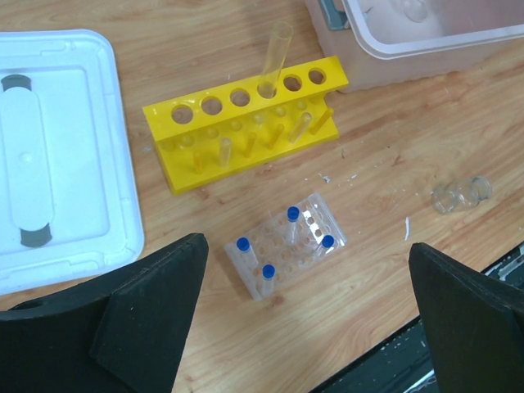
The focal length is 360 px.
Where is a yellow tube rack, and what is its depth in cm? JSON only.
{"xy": [225, 114], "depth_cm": 37.4}
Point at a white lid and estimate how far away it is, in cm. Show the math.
Pixel: (47, 196)
Opposite edges: (41, 32), (49, 283)
Span in the image = sqrt((49 - 41)**2 + (283 - 32)**2) = 251 px
Physical span ~ 29.7 cm
Depth = focal length * physical span / span in the image = 360 * 29.7 / 251 = 42.6 cm
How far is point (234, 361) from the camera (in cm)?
41.4
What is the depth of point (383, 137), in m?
0.525
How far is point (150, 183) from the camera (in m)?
0.428
